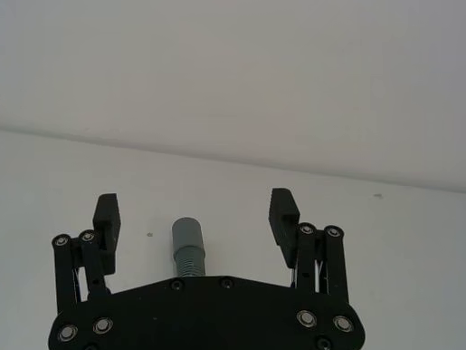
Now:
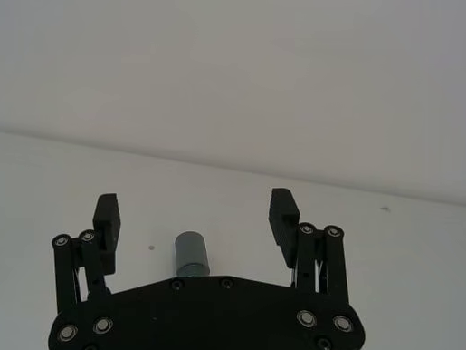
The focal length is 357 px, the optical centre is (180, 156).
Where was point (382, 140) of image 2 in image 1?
[377, 129]
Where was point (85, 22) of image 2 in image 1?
[84, 21]
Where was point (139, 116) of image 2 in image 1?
[139, 112]
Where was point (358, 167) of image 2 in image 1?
[355, 157]
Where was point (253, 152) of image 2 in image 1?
[251, 145]
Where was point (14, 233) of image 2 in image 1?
[16, 224]
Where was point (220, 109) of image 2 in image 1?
[217, 102]
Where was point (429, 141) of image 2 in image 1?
[424, 129]
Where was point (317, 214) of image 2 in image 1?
[314, 203]
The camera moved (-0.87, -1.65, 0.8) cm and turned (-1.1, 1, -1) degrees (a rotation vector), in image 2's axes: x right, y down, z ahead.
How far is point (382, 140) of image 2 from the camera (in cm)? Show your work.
In image 1: (377, 129)
Lens distortion: small
Corrected for the turn = (377, 129) rotated by (1.1, -1, 1) degrees = (370, 126)
Parallax in y = 126 - 140 = -14 px
Pixels from centre = 126 - 156 = -30 px
Depth = (focal length * move down - pixels from centre * move ahead) / parallax = (357 * (-1.65) - (-30) * 0.8) / (-14) = (-589.05 - (-24)) / (-14) = -565.05 / (-14) = 40.4 cm
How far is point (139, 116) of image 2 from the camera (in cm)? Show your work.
In image 1: (139, 112)
Lens distortion: small
Corrected for the turn = (139, 112) rotated by (1.1, -1, 1) degrees = (133, 104)
Parallax in y = 104 - 116 = -12 px
Pixels from centre = 104 - 156 = -52 px
Depth = (focal length * move down - pixels from centre * move ahead) / parallax = (357 * (-1.65) - (-52) * 0.8) / (-12) = (-589.05 - (-41.6)) / (-12) = -547.45 / (-12) = 45.6 cm
